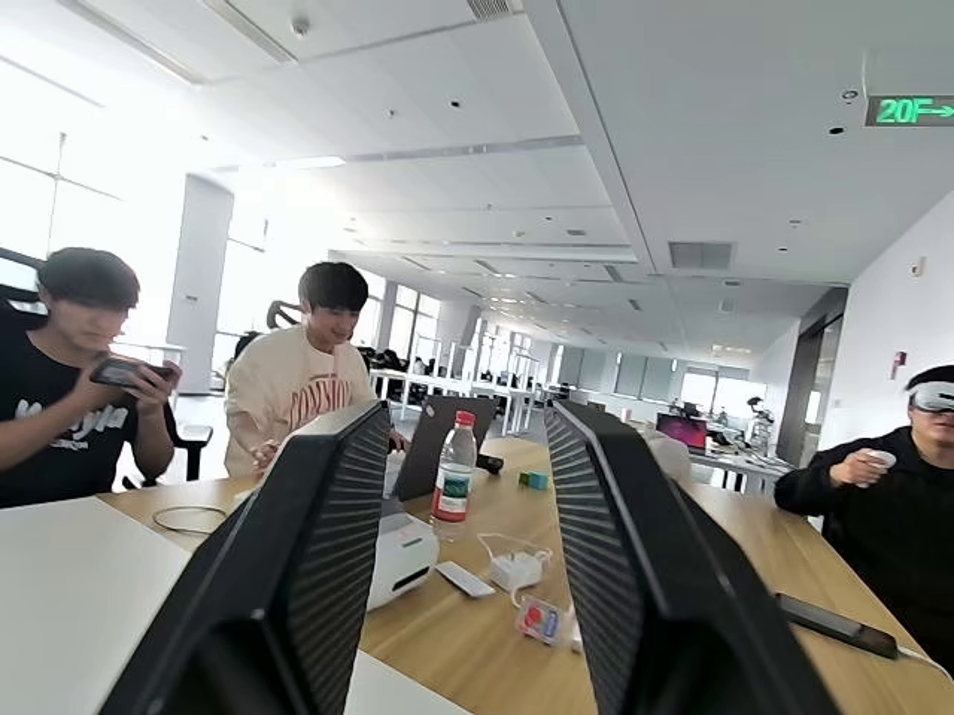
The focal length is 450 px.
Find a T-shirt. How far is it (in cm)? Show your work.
Location: (286, 383)
Edge pixels: (225, 409), (357, 350)
Size in the image = √((357 − 225)² + (409 − 350)²) = 145 px
Actual size ≈ 36.7 cm
Distance from the camera = focal length × actual size / size in the image = 450 × 36.7 / 145 = 113.9 cm
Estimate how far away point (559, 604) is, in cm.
62.4
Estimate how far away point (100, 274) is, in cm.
84.0
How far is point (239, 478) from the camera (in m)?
0.913
